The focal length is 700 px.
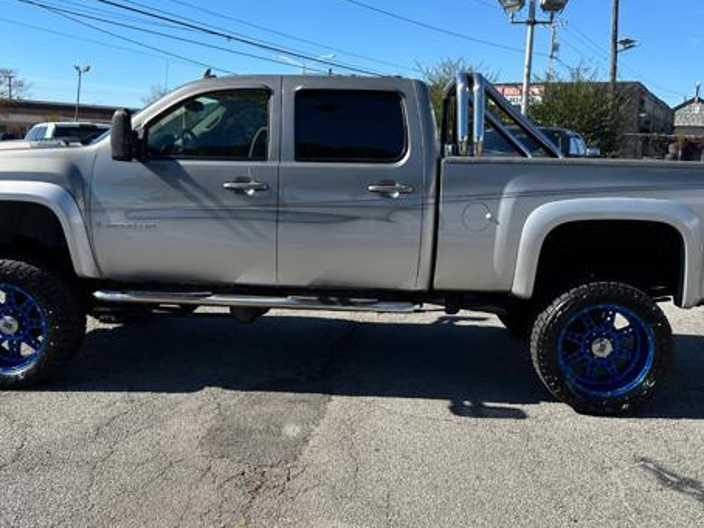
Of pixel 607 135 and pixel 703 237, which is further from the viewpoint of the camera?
pixel 607 135

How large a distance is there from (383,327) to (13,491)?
12.4 ft

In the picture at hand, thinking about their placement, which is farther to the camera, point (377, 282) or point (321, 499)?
point (377, 282)

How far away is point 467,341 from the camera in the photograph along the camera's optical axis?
6194mm

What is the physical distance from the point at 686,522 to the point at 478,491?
941mm

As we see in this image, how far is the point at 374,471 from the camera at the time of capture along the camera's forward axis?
3642 millimetres

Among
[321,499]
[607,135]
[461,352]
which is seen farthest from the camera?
[607,135]

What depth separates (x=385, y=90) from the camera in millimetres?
4570

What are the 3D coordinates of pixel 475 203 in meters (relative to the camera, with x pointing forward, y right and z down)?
(4.36, 0.78, -0.38)

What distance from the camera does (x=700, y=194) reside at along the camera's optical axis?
14.1 feet

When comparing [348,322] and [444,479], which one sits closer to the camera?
[444,479]

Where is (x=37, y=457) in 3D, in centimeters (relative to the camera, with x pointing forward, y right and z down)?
(372, -165, 101)

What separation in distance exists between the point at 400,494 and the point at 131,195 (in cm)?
255

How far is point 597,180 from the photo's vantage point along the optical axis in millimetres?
4297

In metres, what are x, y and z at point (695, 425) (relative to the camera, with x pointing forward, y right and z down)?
(4.39, 2.15, 1.01)

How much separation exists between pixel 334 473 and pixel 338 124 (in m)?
2.20

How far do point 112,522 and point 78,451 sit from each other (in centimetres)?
81

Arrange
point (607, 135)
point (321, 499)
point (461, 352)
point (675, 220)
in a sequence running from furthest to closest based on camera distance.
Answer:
point (607, 135), point (461, 352), point (675, 220), point (321, 499)

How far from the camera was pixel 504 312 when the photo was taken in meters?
5.02

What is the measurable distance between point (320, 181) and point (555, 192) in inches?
58.5

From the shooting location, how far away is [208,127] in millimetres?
4601

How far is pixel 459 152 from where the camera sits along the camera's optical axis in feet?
14.8

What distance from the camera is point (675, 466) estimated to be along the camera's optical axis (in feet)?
12.4
